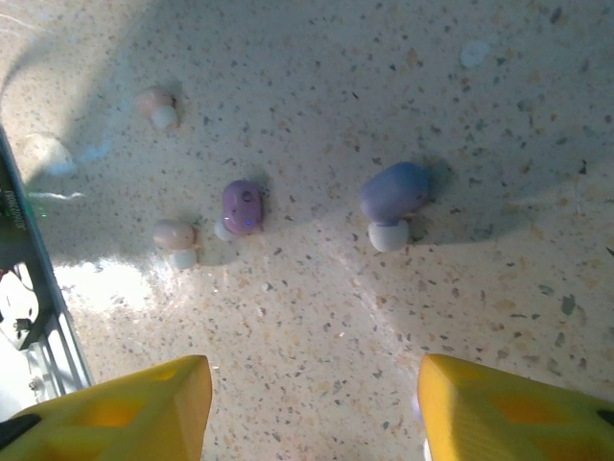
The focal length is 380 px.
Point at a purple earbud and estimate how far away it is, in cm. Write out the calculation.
Pixel: (243, 206)
Edges: (234, 238), (249, 181)
Size in the image = √((249 - 234)² + (238 - 181)²) = 59 px
True size ≈ 2.4 cm
Depth = focal length × true size / size in the image = 380 × 2.4 / 59 = 15.5 cm
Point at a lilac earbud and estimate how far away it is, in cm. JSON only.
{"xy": [395, 192], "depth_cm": 10.8}
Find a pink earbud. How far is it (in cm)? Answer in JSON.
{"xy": [175, 234], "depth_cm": 17.4}
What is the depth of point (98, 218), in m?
0.24
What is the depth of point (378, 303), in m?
0.13
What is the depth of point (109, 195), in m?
0.23
